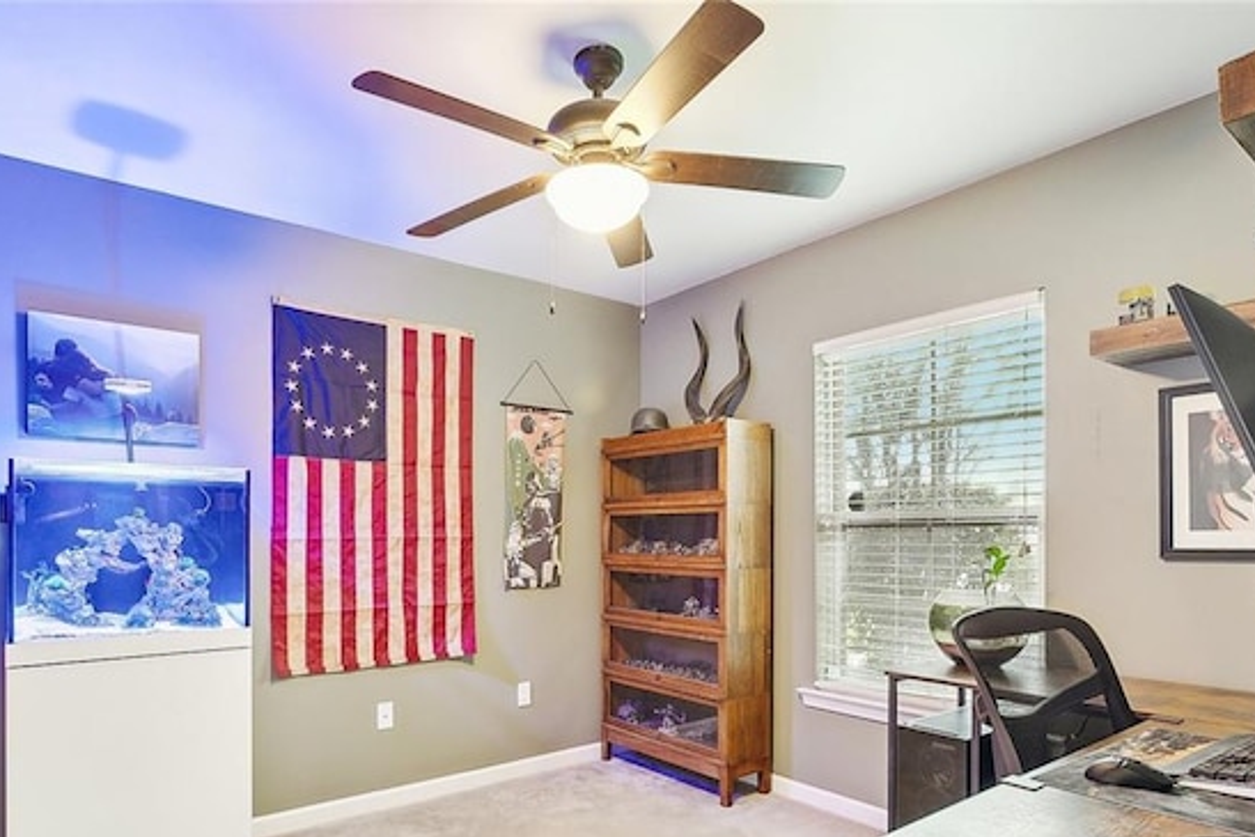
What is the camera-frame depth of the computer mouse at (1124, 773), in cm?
125.0
